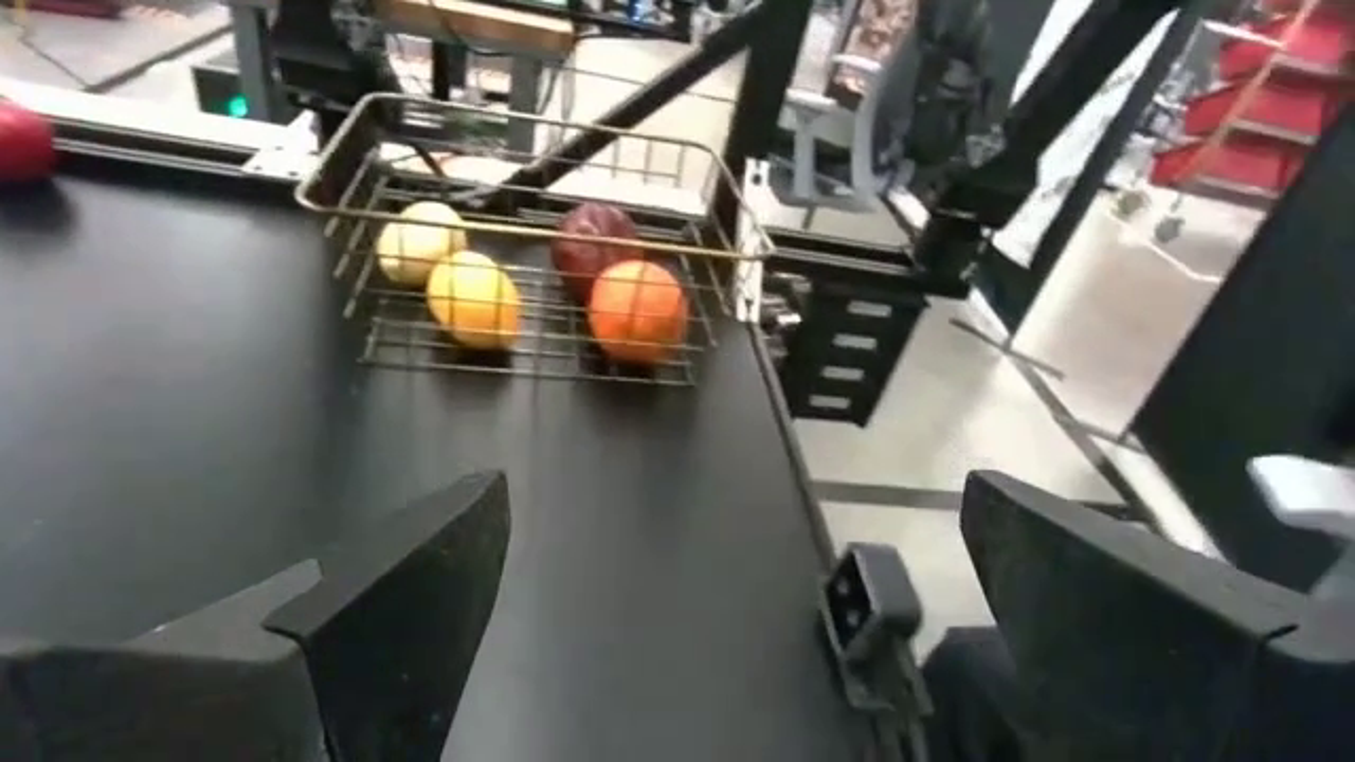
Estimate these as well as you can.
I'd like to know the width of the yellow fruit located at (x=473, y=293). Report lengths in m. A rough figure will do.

0.07 metres

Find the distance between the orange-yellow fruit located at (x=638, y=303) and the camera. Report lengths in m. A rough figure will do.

0.48 metres

